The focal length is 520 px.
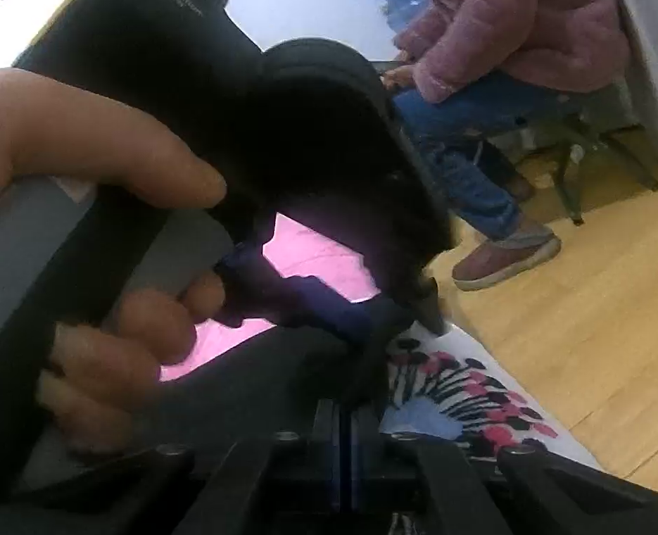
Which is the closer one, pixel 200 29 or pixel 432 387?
pixel 200 29

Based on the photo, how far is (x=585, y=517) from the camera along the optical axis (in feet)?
0.205

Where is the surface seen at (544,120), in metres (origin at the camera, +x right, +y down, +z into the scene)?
(0.397, -0.277, 0.898)

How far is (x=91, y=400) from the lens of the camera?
10.2 centimetres

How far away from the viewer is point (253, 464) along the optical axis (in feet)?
0.275

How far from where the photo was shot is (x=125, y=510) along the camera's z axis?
0.065m

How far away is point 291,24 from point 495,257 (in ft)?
3.021

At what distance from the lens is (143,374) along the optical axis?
0.370 ft

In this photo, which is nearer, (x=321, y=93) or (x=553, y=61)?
(x=321, y=93)

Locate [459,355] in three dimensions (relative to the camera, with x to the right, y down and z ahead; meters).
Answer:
(0.058, 0.039, 0.229)

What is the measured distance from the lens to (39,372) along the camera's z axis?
9.3cm

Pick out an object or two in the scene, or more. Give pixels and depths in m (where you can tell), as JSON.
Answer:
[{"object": "garment", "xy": [250, 381]}, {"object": "purple jacket", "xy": [489, 15], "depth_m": 0.738}]

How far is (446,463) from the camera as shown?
0.283ft

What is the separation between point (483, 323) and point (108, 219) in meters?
0.966

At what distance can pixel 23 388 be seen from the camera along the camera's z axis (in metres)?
0.089

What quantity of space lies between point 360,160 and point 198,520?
103 millimetres

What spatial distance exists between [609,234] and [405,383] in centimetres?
94.3

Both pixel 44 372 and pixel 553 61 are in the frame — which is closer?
pixel 44 372
